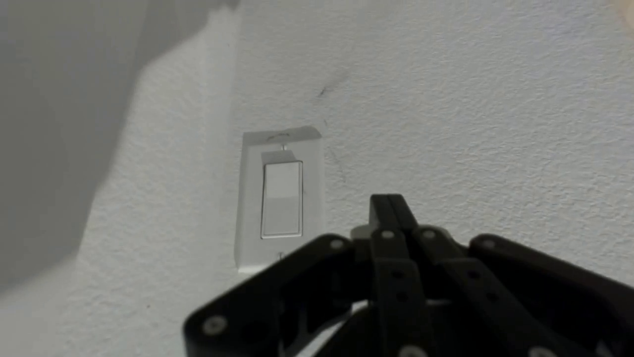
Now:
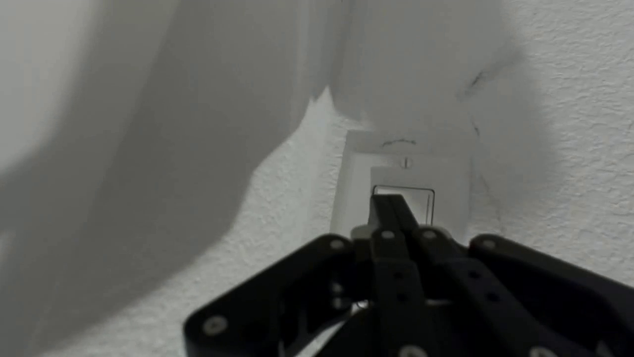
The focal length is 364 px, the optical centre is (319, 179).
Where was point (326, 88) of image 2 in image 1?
[224, 105]
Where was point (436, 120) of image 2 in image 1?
[300, 119]
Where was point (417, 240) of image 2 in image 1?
on the gripper
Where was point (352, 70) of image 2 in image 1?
[242, 91]
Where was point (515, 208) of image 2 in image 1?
[350, 164]
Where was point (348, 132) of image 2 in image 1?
[244, 133]
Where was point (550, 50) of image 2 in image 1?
[363, 70]
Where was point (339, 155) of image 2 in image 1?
[239, 149]
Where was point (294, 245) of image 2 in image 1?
[214, 211]
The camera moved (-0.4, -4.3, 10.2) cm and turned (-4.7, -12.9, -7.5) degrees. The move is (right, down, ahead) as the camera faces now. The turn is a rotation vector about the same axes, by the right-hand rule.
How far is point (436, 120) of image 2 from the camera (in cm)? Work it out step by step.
Same point in image 1: (300, 119)
Lens distortion: small
With the camera's turn undone = (300, 119) rotated by (4.7, 12.9, 7.5) degrees = (393, 90)
Shift in x = 393 - 436 = -43 px
Pixels from centre = 393 - 319 = 74 px
Depth = (focal length × move right - pixels from centre × move ahead) / shift = (364 × (-0.4) - 74 × 10.2) / (-43) = (-145.6 - 754.8) / (-43) = -900.4 / (-43) = 20.9 cm
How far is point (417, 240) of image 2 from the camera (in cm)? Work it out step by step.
Same point in image 1: it moves with the camera, so can't triangulate
Depth ≈ 12.5 cm
